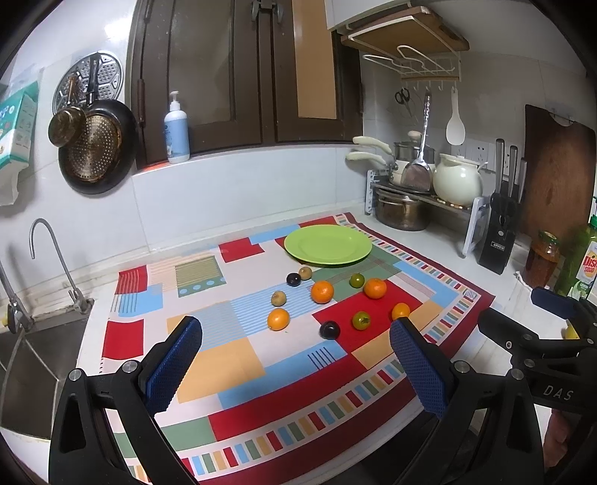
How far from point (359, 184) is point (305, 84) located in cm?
40.2

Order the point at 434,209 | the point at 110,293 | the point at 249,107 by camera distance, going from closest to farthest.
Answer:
the point at 110,293
the point at 249,107
the point at 434,209

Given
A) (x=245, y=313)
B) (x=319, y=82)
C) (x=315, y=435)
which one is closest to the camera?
(x=315, y=435)

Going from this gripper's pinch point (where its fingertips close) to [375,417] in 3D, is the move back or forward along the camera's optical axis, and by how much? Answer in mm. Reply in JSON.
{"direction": "forward", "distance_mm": 76}

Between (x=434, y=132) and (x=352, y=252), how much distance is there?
57.0 centimetres

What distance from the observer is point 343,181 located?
73.3 cm

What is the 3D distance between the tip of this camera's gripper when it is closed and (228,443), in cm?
20.0

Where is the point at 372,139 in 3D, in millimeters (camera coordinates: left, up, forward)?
(-236, 351, 617)

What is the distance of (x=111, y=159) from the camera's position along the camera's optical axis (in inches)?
13.74

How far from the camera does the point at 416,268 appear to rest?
1.590ft

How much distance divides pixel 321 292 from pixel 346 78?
0.754m

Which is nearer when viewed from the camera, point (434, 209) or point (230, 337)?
point (230, 337)

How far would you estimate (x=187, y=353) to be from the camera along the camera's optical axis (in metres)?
0.087

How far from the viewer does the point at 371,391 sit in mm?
240

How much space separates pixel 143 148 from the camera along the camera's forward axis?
1.505ft

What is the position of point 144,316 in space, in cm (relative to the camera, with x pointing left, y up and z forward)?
(29.5, -12.4, 36.4)

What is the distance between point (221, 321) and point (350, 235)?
1.341 ft

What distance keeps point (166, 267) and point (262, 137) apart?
1.484ft

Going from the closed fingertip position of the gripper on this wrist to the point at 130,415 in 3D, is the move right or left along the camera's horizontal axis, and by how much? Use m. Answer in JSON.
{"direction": "left", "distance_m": 0.048}

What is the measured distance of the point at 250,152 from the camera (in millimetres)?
553

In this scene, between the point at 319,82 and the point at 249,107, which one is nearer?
the point at 249,107

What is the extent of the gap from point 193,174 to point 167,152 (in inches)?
3.70

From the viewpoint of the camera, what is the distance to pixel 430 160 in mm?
591

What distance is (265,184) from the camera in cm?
61.2

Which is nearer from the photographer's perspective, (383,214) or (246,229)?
(246,229)

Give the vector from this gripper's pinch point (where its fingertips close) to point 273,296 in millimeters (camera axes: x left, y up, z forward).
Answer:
(40, -41, 262)

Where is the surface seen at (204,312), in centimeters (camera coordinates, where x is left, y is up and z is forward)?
(16.8, -10.8, 38.6)
